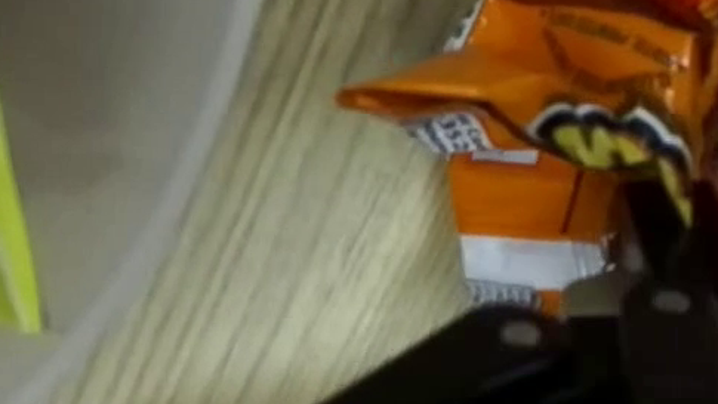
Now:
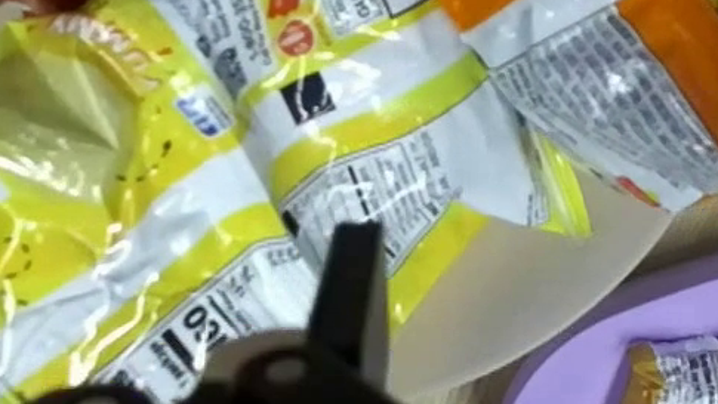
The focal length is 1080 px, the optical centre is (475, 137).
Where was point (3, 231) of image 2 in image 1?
out of view
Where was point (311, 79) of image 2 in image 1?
out of view
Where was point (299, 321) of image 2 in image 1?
out of view
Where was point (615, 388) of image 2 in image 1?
out of view
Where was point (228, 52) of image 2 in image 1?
out of view
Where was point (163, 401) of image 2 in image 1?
out of view
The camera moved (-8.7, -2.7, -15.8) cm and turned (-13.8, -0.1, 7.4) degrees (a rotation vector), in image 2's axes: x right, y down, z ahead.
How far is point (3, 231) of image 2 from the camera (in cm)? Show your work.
Same point in image 1: out of view, so can't triangulate
Estimated depth: about 20.0 cm
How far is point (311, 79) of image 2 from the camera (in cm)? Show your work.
Same point in image 1: out of view, so can't triangulate
Estimated depth: about 22.3 cm
